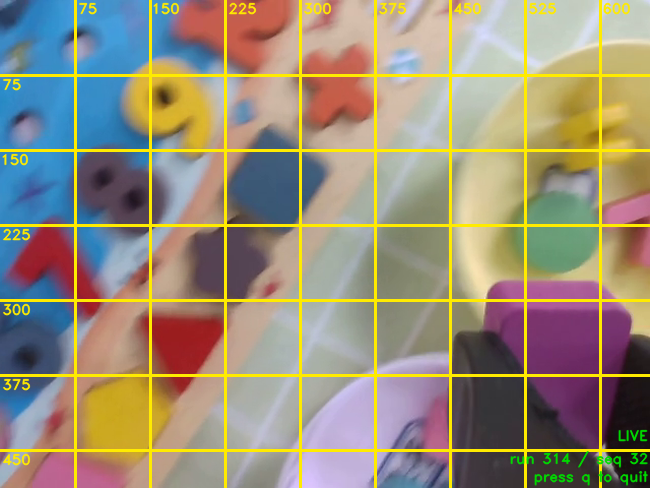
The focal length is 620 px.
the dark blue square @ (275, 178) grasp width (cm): 3.3
